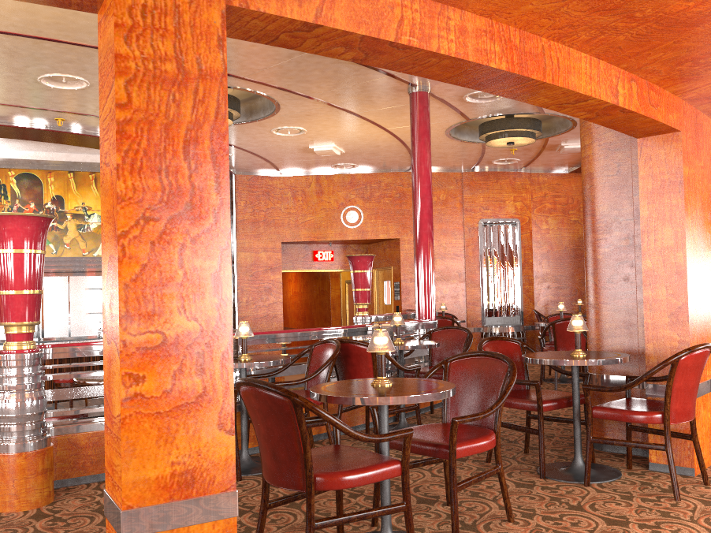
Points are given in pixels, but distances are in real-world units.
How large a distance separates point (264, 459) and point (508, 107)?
241 inches

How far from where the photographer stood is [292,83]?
688cm

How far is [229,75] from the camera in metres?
6.56

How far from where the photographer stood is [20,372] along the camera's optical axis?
154 inches

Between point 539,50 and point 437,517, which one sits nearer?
point 539,50

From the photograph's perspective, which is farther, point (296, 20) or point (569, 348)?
point (569, 348)

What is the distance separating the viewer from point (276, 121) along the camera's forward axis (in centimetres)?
830

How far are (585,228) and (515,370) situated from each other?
198 centimetres

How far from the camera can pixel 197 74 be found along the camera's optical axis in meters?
2.17

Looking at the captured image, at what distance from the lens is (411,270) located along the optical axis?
457 inches

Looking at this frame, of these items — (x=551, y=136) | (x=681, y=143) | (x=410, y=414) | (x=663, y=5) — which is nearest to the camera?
(x=663, y=5)

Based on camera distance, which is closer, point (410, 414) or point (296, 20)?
point (296, 20)

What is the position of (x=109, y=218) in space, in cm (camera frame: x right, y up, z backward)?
(-75, 14, -214)

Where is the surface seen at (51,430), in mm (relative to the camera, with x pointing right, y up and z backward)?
(-1849, -996, -4286)

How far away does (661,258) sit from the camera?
4.21 m

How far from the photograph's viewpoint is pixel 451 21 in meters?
2.76

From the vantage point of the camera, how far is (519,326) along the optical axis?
11510 mm

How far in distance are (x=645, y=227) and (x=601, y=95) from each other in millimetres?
1201

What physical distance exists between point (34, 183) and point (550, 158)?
7937 millimetres

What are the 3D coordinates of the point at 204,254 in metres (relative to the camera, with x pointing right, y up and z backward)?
(-0.46, 0.04, -2.15)

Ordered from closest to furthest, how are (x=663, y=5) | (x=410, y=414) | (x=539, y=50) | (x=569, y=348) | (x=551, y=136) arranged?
(x=663, y=5)
(x=539, y=50)
(x=410, y=414)
(x=569, y=348)
(x=551, y=136)

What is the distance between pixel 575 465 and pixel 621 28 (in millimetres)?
2540

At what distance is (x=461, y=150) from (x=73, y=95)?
5418 millimetres
